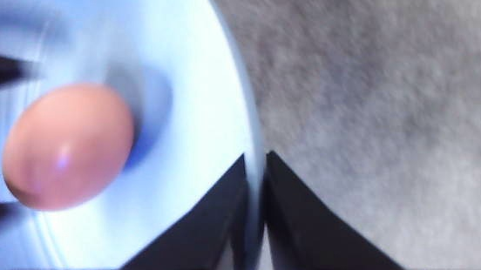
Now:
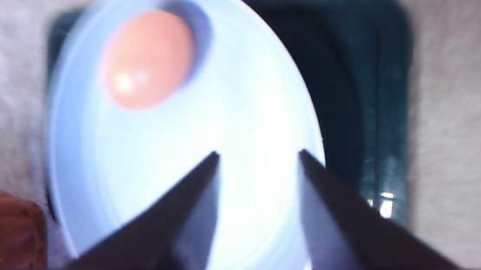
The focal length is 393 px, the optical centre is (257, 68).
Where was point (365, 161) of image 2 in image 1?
out of view
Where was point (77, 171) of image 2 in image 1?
out of view
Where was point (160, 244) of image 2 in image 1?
on the gripper
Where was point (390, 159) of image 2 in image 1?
out of view
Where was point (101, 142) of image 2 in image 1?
out of view
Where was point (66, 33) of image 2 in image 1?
out of view
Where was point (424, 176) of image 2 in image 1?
out of view
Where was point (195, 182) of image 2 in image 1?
on the gripper
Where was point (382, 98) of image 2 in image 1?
out of view
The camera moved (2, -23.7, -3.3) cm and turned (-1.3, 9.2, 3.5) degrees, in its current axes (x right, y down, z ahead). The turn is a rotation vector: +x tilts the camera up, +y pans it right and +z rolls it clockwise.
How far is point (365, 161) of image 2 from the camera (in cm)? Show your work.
In image 1: out of view, so can't triangulate
Estimated depth ≈ 17.9 cm
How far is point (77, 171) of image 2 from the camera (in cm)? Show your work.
In image 1: out of view, so can't triangulate
Estimated depth ≈ 26.8 cm
